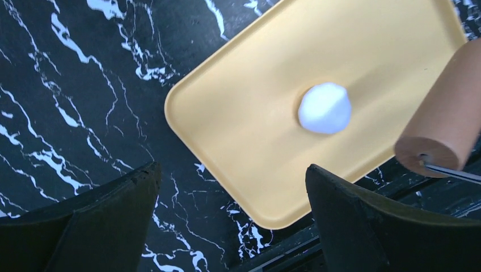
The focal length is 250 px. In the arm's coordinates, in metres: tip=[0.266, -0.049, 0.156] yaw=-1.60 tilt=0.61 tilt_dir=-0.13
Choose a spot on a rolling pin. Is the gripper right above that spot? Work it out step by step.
Rolling pin: pixel (438, 138)
Spot straight below the gripper: (225, 121)
Gap right in the image ~ 0.099 m
Gap up in the image ~ 0.026 m, ignoring height (the point only appears below the landing spot because of the viewpoint)
Image right, in the arm's axes = (cos(yaw), sin(yaw)) = (cos(-1.60), sin(-1.60)) = (-0.029, -1.000)
Image up, in the arm's axes = (-sin(yaw), cos(yaw)) = (1.000, -0.029)
Move = gap right * image right + gap up * image up = 0.099 * (-0.029, -1.000) + 0.026 * (1.000, -0.029) = (0.023, -0.100) m
Target = tip + move = (0.266, -0.049) + (0.023, -0.100) = (0.289, -0.149) m
Length of the move = sqrt(0.023**2 + (-0.100)**2) = 0.103 m
Lined up (within 0.02 m)? 0.103 >= 0.02, so no
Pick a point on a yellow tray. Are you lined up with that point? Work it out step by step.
Yellow tray: pixel (376, 46)
Spot straight below the gripper: (225, 121)
Gap right in the image ~ 0.165 m
Gap up in the image ~ 0.082 m
Image right, in the arm's axes = (cos(yaw), sin(yaw)) = (cos(-1.60), sin(-1.60)) = (-0.029, -1.000)
Image up, in the arm's axes = (-sin(yaw), cos(yaw)) = (1.000, -0.029)
Move = gap right * image right + gap up * image up = 0.165 * (-0.029, -1.000) + 0.082 * (1.000, -0.029) = (0.077, -0.167) m
Target = tip + move = (0.266, -0.049) + (0.077, -0.167) = (0.343, -0.216) m
Length of the move = sqrt(0.077**2 + (-0.167)**2) = 0.184 m
Lined up (within 0.02 m)? 0.184 >= 0.02, so no
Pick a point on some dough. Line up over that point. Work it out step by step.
Dough: pixel (324, 107)
Spot straight below the gripper: (225, 121)
Gap right in the image ~ 0.104 m
Gap up in the image ~ 0.019 m
Image right, in the arm's axes = (cos(yaw), sin(yaw)) = (cos(-1.60), sin(-1.60)) = (-0.029, -1.000)
Image up, in the arm's axes = (-sin(yaw), cos(yaw)) = (1.000, -0.029)
Move = gap right * image right + gap up * image up = 0.104 * (-0.029, -1.000) + 0.019 * (1.000, -0.029) = (0.016, -0.105) m
Target = tip + move = (0.266, -0.049) + (0.016, -0.105) = (0.282, -0.154) m
Length of the move = sqrt(0.016**2 + (-0.105)**2) = 0.106 m
Lined up before the move (within 0.02 m)? 0.106 >= 0.02, so no
